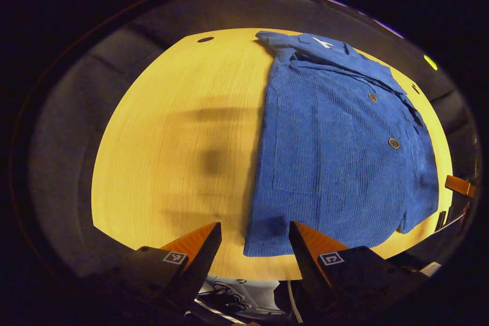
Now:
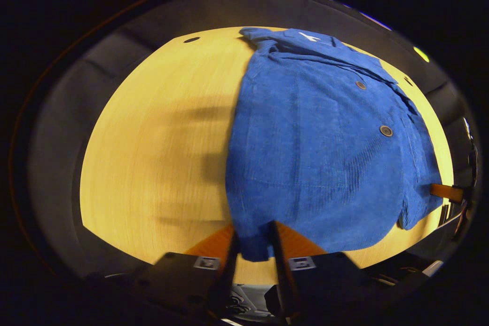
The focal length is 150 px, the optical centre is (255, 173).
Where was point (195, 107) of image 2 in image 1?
[214, 112]
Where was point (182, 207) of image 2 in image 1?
[201, 210]
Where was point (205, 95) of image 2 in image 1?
[224, 99]
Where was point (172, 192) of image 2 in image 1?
[192, 196]
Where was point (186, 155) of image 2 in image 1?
[207, 160]
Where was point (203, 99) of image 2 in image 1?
[223, 103]
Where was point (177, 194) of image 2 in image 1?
[197, 197]
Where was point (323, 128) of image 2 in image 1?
[336, 140]
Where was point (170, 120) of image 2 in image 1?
[188, 123]
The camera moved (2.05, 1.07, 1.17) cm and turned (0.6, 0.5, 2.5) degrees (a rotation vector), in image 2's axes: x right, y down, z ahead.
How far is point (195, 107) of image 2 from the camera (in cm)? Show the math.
In image 1: (214, 112)
Lens distortion: too large to triangulate
Depth by eye: about 17.8 cm
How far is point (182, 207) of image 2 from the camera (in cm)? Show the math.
In image 1: (201, 210)
Lens distortion: too large to triangulate
Depth by eye: about 15.2 cm
